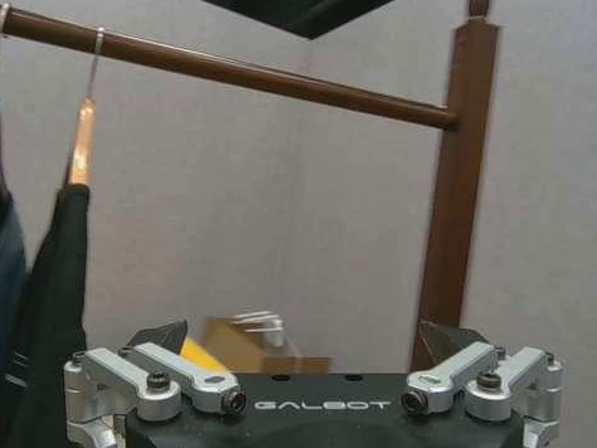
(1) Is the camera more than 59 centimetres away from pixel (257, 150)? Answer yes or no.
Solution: yes
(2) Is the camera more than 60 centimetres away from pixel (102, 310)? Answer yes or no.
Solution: yes
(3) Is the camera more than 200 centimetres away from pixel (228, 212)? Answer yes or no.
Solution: no
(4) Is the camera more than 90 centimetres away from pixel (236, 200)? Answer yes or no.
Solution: yes
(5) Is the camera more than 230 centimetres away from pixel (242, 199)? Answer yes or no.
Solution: no
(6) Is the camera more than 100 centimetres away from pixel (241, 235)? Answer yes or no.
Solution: yes
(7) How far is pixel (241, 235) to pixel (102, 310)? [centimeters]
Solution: Looks like 41 centimetres.
